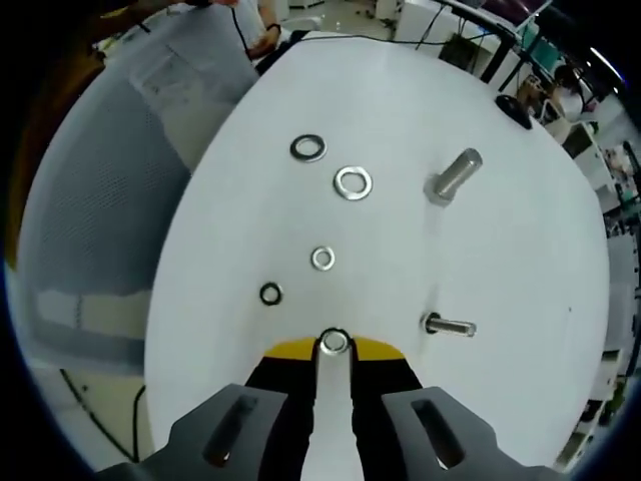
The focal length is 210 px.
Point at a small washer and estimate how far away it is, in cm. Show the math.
Location: (353, 195)
Endpoints: (334, 183), (372, 183)
Apparent span = 372 - 334 = 38 px
Real span ~ 3.5 cm
Distance from the camera = focal length * real span / apparent span = 210 * 3.5 / 38 = 19.3 cm
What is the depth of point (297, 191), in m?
0.182
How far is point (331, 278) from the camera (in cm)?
16.5
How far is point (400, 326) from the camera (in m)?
0.157
